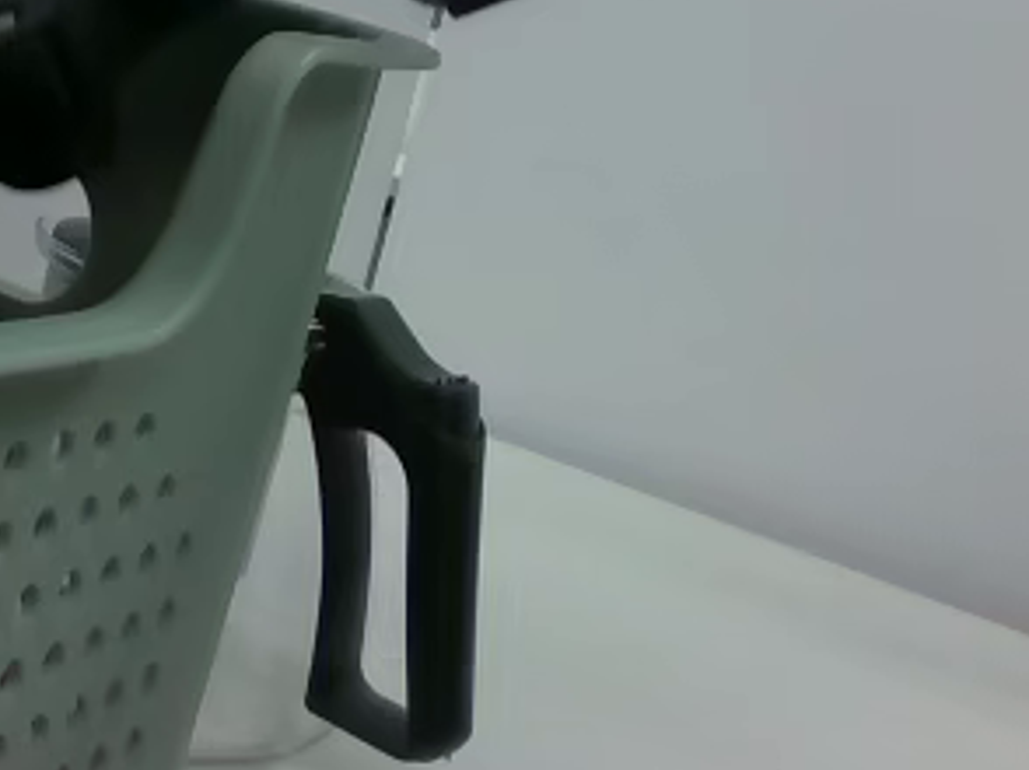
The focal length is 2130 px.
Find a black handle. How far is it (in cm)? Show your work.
Position in the image: (365, 379)
Edge pixels: (391, 301), (401, 756)
Span in pixels = sqrt((401 - 391)^2 + (756 - 301)^2) = 455 px
Real span ≈ 10.6 cm
Depth = focal length * real span / span in pixels = 2130 * 10.6 / 455 = 49.6 cm
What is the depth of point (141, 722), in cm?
30.4
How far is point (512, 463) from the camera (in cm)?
85.5
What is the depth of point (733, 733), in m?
0.622
